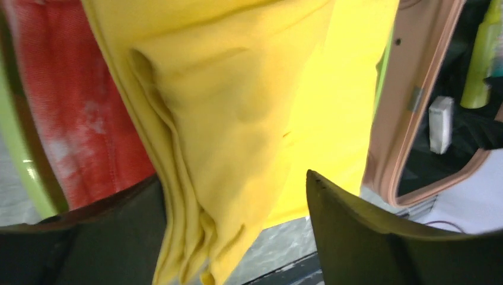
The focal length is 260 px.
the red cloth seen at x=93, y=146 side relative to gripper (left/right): left
